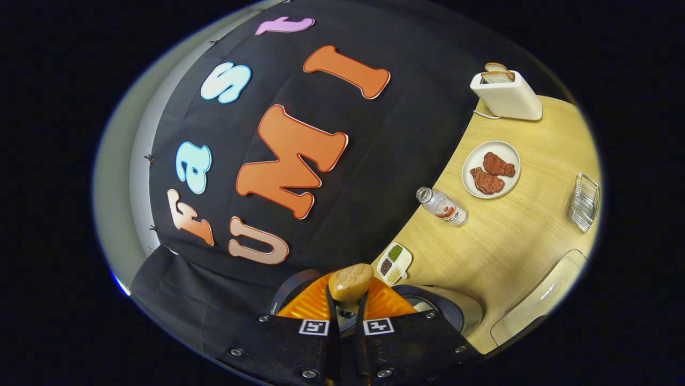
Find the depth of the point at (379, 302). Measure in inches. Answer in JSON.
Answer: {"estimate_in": 3.5}
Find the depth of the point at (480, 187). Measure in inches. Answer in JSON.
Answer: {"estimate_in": 15.4}
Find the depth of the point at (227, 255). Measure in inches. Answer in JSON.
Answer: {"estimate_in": 27.4}
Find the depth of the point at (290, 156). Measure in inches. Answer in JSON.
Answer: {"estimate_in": 21.2}
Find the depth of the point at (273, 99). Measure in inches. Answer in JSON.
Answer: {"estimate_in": 17.8}
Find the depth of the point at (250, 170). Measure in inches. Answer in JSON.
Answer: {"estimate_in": 21.0}
